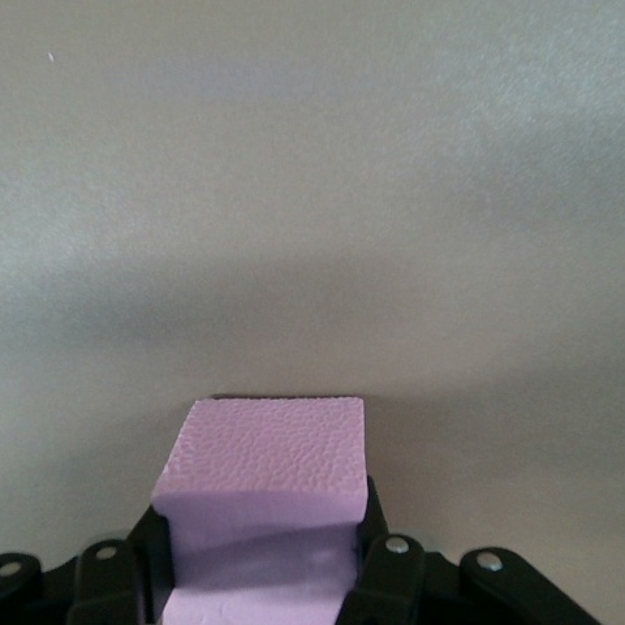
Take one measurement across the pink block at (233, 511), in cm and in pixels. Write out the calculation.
Real size ≈ 5.3 cm
Edges: (158, 511), (363, 511)
Apparent size = 363 − 158 = 205 px
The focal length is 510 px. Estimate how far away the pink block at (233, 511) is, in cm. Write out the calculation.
Distance from the camera = focal length × real size ÷ apparent size = 510 × 5.3 ÷ 205 = 13.2 cm
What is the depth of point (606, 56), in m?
0.151
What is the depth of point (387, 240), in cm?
16.9
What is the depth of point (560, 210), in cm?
16.1
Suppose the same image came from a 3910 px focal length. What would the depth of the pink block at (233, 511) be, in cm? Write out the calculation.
Distance from the camera = focal length × real size ÷ apparent size = 3910 × 5.3 ÷ 205 = 101.1 cm
